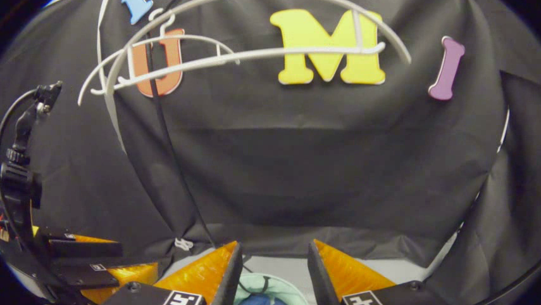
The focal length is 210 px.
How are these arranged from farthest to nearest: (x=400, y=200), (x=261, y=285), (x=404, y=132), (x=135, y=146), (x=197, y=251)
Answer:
(x=197, y=251), (x=135, y=146), (x=400, y=200), (x=404, y=132), (x=261, y=285)

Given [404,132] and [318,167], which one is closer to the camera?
[404,132]

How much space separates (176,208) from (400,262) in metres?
1.355

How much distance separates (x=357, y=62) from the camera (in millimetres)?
549

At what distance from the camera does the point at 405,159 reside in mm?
668

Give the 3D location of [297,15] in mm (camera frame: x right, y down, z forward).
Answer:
(83, -504, 510)

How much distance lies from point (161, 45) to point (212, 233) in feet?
3.473

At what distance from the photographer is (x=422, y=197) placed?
0.712m

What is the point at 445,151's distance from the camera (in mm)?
593

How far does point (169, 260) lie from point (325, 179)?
3.650 feet

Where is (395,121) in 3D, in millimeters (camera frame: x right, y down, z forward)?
(440, -132, 612)

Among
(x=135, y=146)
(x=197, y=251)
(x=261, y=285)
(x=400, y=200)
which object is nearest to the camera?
(x=261, y=285)

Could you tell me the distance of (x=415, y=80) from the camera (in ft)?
1.692

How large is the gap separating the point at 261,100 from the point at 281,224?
0.710m

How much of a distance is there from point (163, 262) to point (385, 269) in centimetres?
134.0

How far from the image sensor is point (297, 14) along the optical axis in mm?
509

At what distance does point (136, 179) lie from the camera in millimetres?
910

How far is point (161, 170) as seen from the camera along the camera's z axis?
92.9cm

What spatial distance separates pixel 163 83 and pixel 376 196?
1045 mm

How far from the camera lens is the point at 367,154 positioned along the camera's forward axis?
2.324 ft

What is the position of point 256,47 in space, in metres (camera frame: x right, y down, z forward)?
(-0.048, -0.400, 0.596)

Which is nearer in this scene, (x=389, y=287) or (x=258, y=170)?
(x=389, y=287)

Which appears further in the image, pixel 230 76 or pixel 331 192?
pixel 331 192
